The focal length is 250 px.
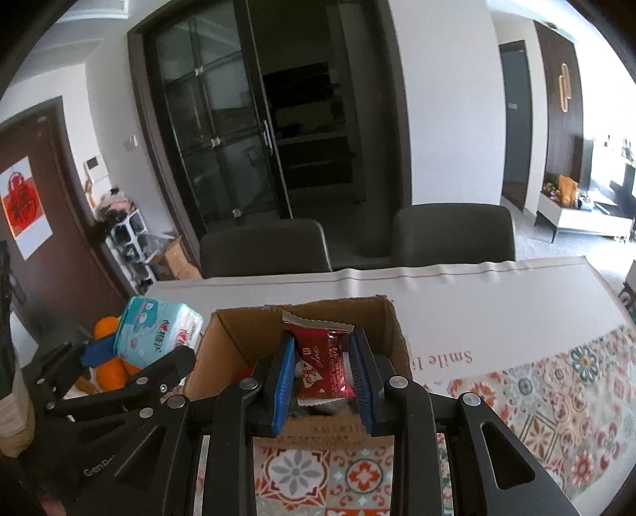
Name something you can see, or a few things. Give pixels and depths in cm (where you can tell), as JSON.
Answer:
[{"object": "patterned worktop", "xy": [556, 380]}, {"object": "red snack packet", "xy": [324, 367], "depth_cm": 11.1}]

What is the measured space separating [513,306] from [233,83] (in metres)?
1.568

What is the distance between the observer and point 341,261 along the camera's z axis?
1.834m

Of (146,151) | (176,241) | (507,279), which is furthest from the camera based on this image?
(176,241)

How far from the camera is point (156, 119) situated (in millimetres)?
1078

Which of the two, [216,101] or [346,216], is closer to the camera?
[216,101]

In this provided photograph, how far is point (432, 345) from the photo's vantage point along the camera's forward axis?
378 mm

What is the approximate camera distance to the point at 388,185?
1.441m

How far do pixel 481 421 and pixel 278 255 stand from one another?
0.580 meters

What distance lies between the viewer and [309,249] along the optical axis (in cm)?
58.4

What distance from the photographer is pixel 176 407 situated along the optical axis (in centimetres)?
6.1

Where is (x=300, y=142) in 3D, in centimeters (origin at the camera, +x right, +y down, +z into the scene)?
(-26.7, -166.0, 279.1)

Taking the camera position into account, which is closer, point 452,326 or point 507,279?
point 452,326

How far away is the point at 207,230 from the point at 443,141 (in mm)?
1639

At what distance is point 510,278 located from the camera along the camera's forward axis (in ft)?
1.501

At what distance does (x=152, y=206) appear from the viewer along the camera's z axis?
55.79 inches

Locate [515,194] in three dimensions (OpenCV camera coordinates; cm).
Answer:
(247.2, -100.6, 228.4)

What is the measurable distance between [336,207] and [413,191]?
1.482 metres
